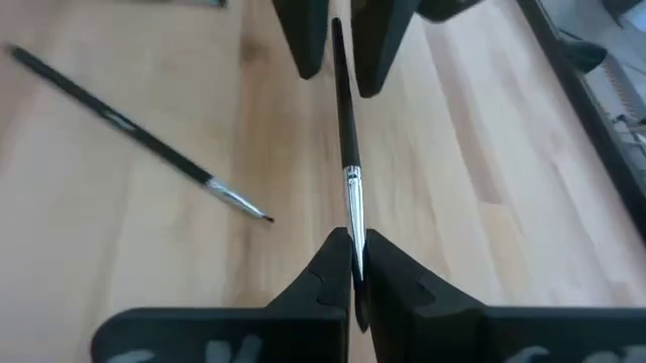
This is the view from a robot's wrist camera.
camera range to the point at 65,74:
14.9 cm
proximity winner the point at 337,250 vs the point at 160,263:
The point at 337,250
the point at 54,284 compared to the point at 197,130, nearer:
The point at 54,284
